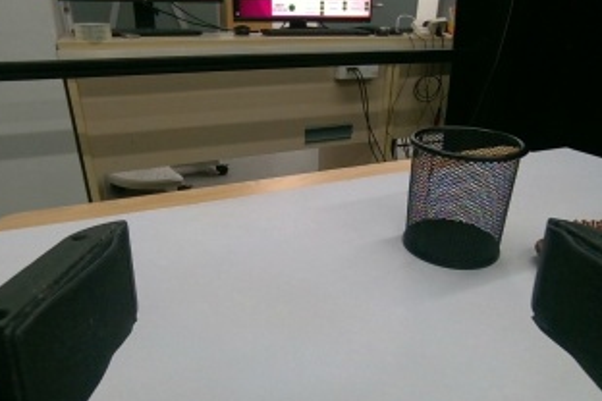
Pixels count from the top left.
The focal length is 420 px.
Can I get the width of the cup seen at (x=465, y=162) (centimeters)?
7.6 centimetres
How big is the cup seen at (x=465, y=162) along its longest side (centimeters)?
12.4 centimetres
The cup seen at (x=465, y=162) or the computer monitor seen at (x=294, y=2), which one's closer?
the cup
